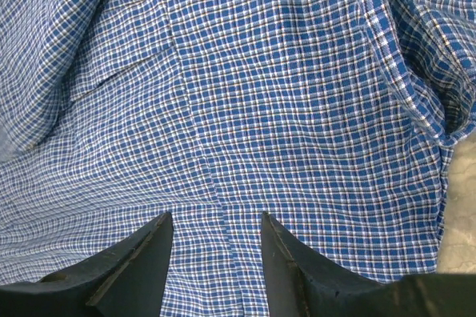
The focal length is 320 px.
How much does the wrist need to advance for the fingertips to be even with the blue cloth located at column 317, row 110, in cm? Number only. 7.8
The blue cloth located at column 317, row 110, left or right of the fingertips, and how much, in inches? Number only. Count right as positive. 2.4
